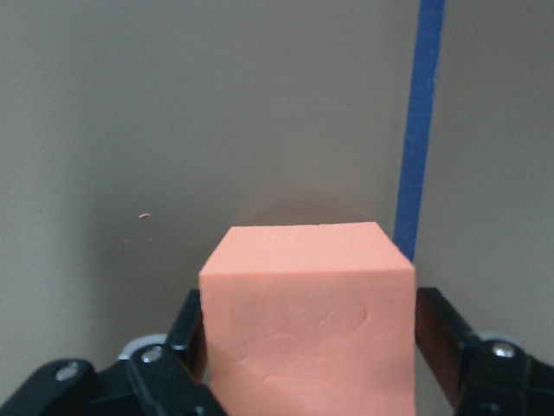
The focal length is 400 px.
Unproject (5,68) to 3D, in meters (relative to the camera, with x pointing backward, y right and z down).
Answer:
(-0.166, -0.114, -0.059)

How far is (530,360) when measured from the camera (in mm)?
99

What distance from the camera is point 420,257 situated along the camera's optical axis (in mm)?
176

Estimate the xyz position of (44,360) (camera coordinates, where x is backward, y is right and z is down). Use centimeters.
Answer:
(-18.3, -10.7, 6.9)

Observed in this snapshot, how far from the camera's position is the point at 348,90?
16.7 centimetres

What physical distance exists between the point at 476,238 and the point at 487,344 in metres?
0.08

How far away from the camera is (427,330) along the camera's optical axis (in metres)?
0.13

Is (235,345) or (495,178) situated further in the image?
(495,178)

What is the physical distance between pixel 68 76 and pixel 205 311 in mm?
117

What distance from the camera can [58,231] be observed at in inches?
6.90

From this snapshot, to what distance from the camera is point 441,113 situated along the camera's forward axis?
0.17 metres

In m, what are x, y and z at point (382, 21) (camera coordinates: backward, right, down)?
(-0.164, 0.042, -0.077)

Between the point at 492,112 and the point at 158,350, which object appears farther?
the point at 492,112

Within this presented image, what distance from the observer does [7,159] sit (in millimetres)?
171

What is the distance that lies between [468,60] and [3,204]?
0.679 ft

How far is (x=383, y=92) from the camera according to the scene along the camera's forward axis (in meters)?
0.17

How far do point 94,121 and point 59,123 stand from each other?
1.5 centimetres

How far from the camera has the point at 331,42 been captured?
165mm

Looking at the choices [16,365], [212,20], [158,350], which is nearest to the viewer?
[158,350]

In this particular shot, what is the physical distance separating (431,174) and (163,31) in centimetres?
12.7

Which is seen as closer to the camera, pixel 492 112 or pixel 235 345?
pixel 235 345

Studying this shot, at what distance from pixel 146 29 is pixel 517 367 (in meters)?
0.17

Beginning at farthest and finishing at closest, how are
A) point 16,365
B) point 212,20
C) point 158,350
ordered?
point 16,365 > point 212,20 > point 158,350
